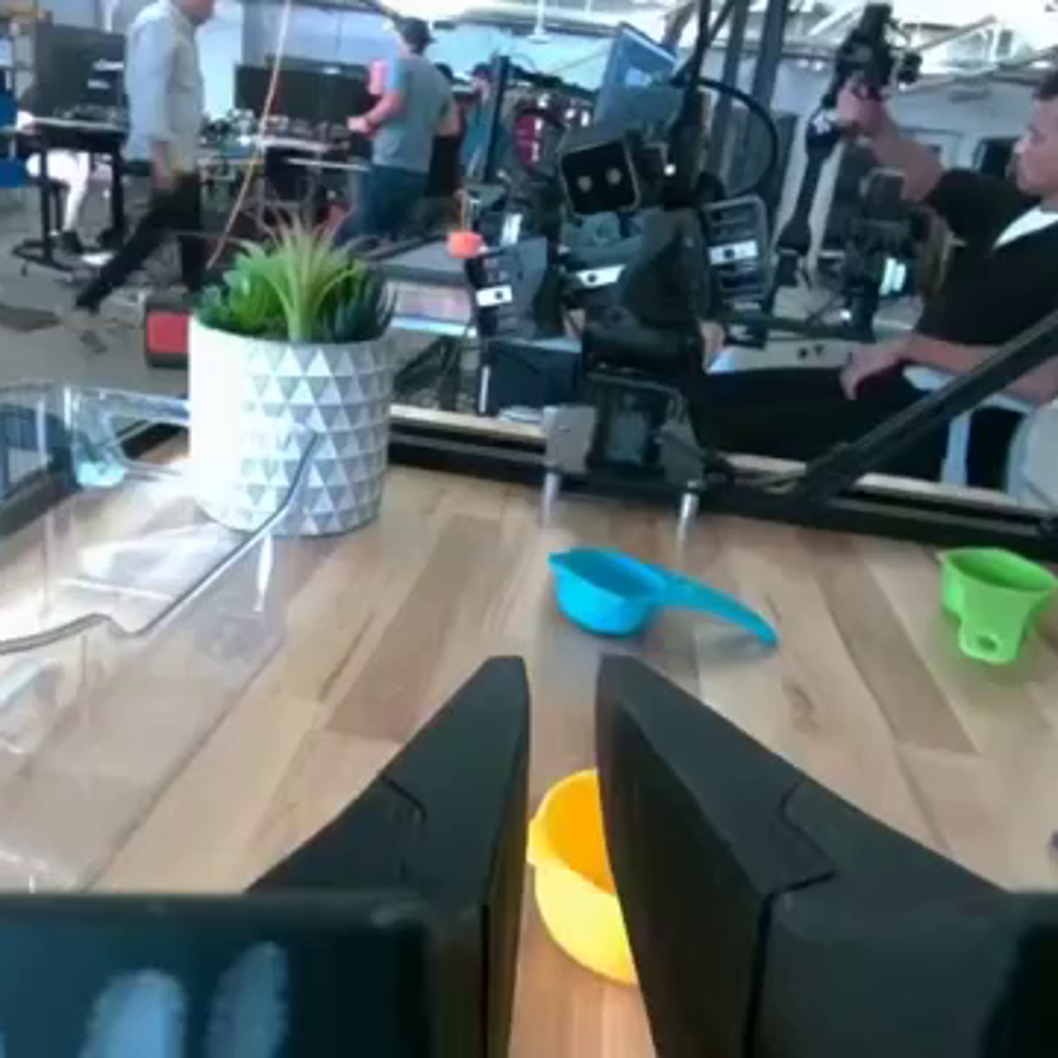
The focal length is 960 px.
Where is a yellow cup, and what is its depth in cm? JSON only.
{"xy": [577, 900], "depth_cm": 29.4}
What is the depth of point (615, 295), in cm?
58.7
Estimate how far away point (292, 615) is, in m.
0.514
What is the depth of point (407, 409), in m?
0.864
